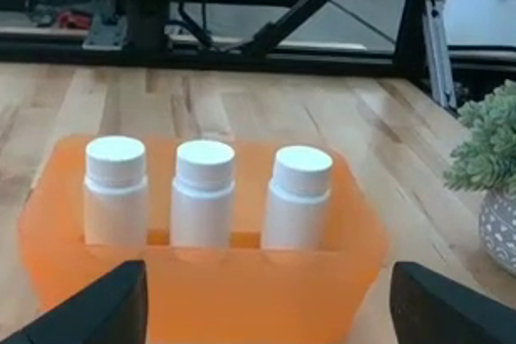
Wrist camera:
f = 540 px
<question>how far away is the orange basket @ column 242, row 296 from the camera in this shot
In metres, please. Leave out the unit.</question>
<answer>0.270</answer>
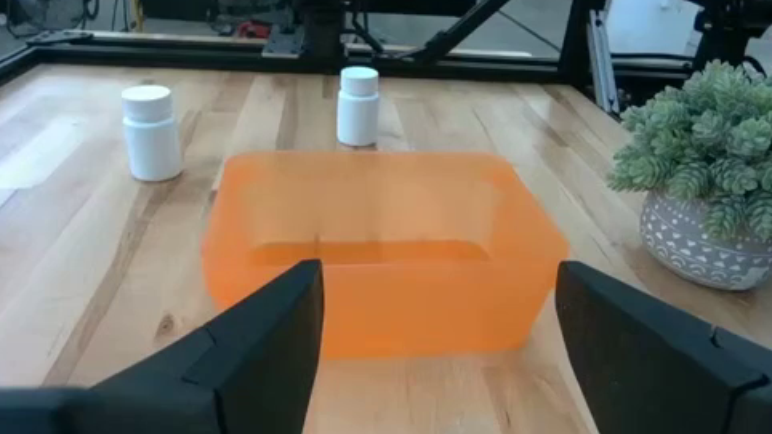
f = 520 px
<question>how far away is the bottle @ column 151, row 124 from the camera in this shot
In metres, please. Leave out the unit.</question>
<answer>0.411</answer>
